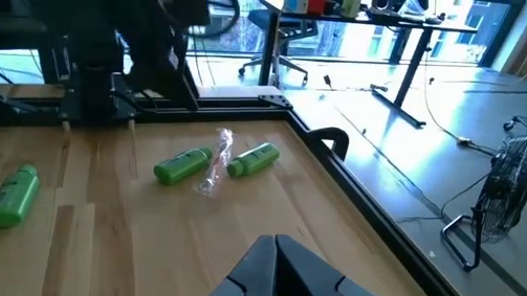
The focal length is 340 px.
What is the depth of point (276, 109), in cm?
71.7
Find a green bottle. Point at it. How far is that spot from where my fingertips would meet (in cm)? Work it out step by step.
Where the fingertips would meet: pixel (279, 245), depth ≈ 10.9 cm
Green bottle: pixel (7, 209), depth ≈ 38.3 cm
Forward = object depth − fingertip depth = 38.3 − 10.9 = 27.4 cm
Right of the fingertips ≈ -28.3 cm
Down from the fingertips ≈ 0.7 cm
Total distance = √(forward² + right² + down²) = √(27.4² + (-28.3)² + 0.7²) = 39.4 cm
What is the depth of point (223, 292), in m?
0.067
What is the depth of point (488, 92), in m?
3.972
